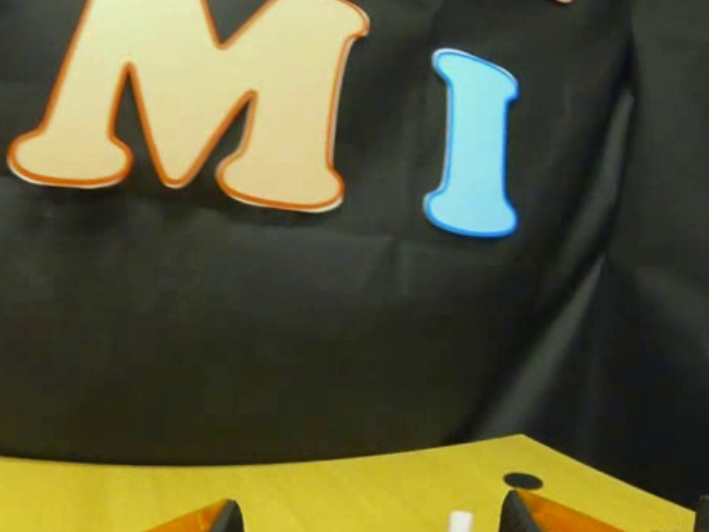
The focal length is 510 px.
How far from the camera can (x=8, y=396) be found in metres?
0.42

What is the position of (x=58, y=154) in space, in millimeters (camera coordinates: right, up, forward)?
(-287, 126, 409)

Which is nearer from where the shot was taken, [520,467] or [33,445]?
[33,445]

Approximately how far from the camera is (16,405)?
1.388 ft

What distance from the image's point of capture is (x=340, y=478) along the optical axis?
56.5 cm

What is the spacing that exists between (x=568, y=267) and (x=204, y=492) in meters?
0.69

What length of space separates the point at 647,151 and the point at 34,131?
0.96m

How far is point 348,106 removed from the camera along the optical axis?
0.56 m

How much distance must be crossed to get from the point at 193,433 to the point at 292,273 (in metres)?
0.24

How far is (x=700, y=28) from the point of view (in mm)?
717

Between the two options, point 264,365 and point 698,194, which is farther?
point 698,194

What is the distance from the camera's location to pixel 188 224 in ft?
1.61

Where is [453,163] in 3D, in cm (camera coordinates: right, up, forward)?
(13.1, 15.6, 64.0)

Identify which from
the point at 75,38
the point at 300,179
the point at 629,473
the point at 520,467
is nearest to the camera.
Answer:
the point at 75,38

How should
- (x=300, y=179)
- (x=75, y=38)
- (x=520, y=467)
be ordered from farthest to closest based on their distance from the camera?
(x=520, y=467), (x=300, y=179), (x=75, y=38)

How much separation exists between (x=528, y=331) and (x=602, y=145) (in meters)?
0.42

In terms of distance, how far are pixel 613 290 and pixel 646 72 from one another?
20.40 inches

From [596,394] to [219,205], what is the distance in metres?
0.75

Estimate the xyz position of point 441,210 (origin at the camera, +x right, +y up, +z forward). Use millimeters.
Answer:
(113, 84, 638)

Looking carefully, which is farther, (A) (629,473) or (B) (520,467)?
(A) (629,473)

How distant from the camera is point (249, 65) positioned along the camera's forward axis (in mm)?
490

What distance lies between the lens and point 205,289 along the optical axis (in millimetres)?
509

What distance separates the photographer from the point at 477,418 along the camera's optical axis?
29.20 inches
